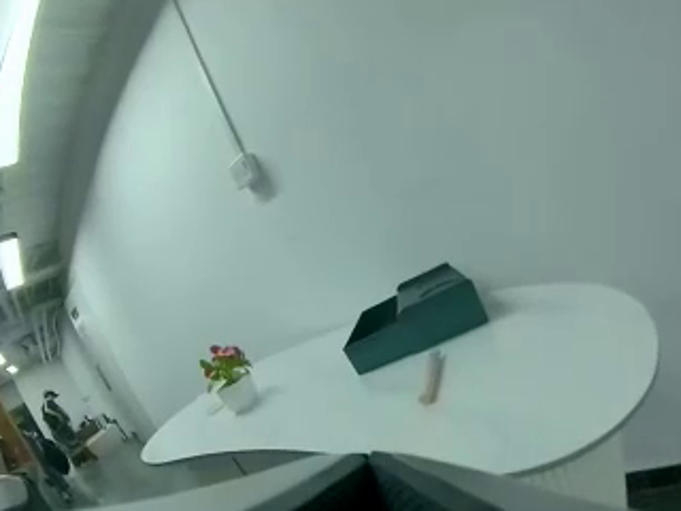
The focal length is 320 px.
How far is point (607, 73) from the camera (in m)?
0.45
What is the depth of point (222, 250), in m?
1.18
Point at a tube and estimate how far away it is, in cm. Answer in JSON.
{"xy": [433, 375], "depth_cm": 44.5}
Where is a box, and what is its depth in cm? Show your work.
Location: (416, 316)
Endpoints: (345, 348), (475, 289)
Span in the image = sqrt((475 - 345)**2 + (348 - 289)**2) = 143 px
Actual span ~ 24.4 cm
Distance = focal length * actual span / span in the image = 320 * 24.4 / 143 = 54.6 cm
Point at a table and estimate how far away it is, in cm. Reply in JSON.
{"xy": [560, 384], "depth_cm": 29.3}
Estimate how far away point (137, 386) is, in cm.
267.3
